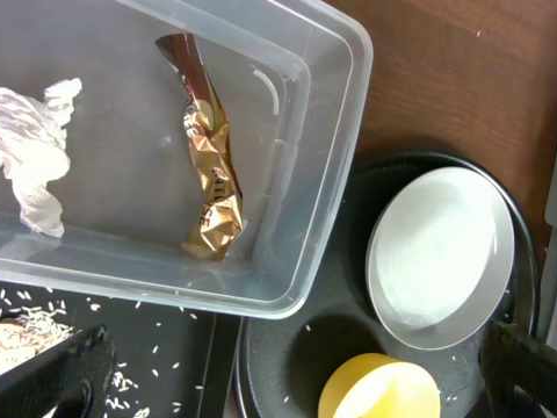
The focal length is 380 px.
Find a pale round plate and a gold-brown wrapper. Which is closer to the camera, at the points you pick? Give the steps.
Pale round plate: at (440, 254), depth ~ 39.8 cm
Gold-brown wrapper: at (218, 228), depth ~ 27.7 cm
Comparison: 27.7 < 39.8
Answer: gold-brown wrapper
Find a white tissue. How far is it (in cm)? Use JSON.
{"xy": [4, 131], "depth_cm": 21.1}
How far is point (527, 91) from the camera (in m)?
0.433
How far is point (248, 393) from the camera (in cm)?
33.0
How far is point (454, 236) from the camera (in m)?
0.403
